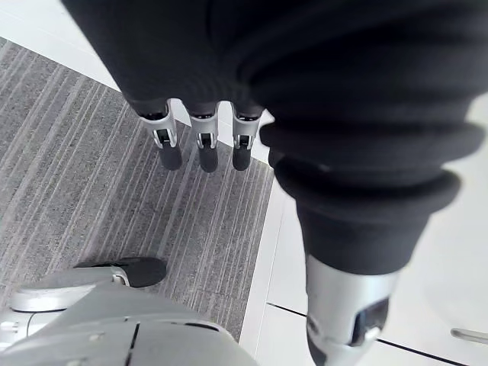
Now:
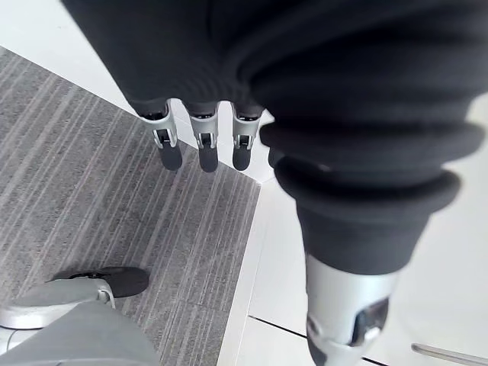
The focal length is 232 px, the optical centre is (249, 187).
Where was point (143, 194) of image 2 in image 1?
[156, 184]
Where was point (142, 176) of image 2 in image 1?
[154, 165]
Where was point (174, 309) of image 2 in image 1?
[193, 297]
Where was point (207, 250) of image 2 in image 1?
[222, 238]
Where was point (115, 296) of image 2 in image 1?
[133, 285]
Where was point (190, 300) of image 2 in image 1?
[207, 288]
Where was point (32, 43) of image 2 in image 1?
[36, 33]
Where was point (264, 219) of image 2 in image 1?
[280, 205]
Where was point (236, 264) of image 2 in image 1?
[252, 251]
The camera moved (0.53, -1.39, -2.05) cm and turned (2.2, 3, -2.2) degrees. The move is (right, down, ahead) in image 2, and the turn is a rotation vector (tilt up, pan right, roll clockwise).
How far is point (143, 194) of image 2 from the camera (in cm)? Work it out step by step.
In image 1: (156, 184)
Lens distortion: small
Corrected for the turn = (156, 184) rotated by (-2.2, -3, 2.2) degrees = (142, 189)
Disparity in y = 189 - 194 = -5 px, too small to triangulate
Depth ≈ 63.0 cm
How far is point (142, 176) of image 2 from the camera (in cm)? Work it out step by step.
In image 1: (154, 165)
Lens distortion: small
Corrected for the turn = (154, 165) rotated by (-2.2, -3, 2.2) degrees = (141, 170)
Disparity in y = 170 - 176 = -6 px, too small to triangulate
Depth ≈ 63.8 cm
